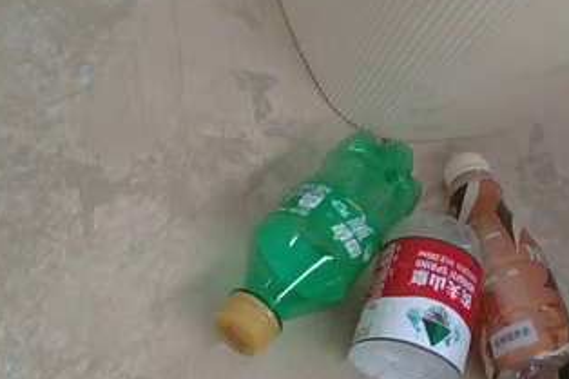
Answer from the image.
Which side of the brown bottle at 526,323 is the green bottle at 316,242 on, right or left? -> left
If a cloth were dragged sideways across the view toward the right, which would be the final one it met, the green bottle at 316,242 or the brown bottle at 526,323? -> the brown bottle
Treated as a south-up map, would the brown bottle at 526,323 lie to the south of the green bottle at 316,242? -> no
